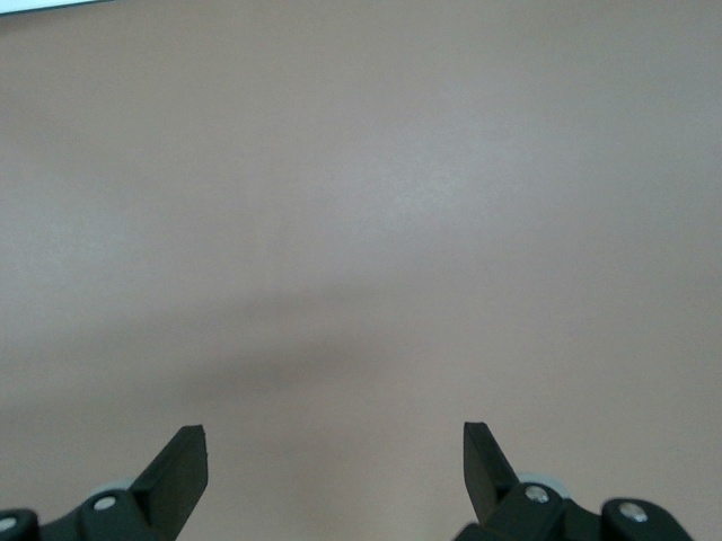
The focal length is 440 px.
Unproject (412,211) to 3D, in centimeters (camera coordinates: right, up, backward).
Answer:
(6.9, 8.7, -62.1)

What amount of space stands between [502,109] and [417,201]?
0.561ft

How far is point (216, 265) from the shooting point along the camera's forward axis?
63.5cm

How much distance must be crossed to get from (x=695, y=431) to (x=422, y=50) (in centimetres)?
68.4

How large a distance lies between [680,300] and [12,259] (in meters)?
0.980

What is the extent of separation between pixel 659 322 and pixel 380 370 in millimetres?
411

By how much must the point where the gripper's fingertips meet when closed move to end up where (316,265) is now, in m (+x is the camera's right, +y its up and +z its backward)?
(-0.058, 0.070, -0.469)

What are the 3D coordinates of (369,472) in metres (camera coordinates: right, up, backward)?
(0.008, -0.306, -0.663)

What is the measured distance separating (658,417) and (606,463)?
10.3 cm

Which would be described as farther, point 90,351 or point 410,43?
point 90,351

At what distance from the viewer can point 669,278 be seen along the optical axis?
62.1cm

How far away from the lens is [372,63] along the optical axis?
601mm

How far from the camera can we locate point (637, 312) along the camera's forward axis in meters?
0.627

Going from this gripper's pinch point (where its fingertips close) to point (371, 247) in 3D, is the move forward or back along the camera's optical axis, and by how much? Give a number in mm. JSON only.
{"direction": "forward", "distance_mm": 464}

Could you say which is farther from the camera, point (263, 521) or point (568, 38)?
point (263, 521)

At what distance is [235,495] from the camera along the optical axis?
0.672m

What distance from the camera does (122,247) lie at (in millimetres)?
635

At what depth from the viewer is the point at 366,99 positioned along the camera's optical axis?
0.606 metres

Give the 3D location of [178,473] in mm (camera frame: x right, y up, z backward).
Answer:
(-54, -59, -127)

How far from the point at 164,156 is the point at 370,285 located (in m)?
0.349

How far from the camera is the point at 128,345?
65.1 cm

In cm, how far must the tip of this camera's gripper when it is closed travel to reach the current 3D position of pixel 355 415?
51.4

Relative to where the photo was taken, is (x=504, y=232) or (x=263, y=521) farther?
(x=263, y=521)

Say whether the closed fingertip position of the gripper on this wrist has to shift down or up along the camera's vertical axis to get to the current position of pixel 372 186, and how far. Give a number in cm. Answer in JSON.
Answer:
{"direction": "up", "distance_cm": 18.1}

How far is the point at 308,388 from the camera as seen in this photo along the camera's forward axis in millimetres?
651
